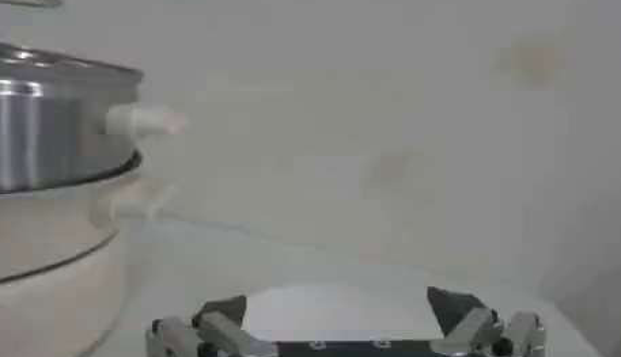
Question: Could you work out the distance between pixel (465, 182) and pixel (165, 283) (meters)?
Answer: Somewhere around 0.42 meters.

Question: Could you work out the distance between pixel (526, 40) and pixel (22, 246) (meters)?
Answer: Somewhere around 0.60 meters.

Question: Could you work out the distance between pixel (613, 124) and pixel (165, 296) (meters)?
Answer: Somewhere around 0.61 meters.

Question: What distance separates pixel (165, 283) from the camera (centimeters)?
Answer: Maybe 48 centimeters.

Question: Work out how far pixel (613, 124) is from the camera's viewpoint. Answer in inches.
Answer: 23 inches or so.

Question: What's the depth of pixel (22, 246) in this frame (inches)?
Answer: Depth: 10 inches.

